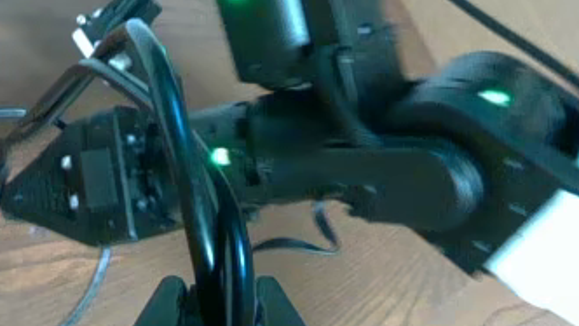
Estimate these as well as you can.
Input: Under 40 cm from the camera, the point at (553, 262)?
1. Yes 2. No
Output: 1. Yes
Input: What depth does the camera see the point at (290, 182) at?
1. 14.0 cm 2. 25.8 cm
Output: 2. 25.8 cm
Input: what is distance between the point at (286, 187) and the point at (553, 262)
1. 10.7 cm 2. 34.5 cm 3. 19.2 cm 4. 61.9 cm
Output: 1. 10.7 cm
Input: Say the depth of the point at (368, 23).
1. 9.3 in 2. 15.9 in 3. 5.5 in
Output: 1. 9.3 in
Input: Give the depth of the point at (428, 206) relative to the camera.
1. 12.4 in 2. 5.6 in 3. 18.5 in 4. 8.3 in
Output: 4. 8.3 in
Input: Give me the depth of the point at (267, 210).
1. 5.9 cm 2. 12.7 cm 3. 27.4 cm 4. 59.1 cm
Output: 4. 59.1 cm
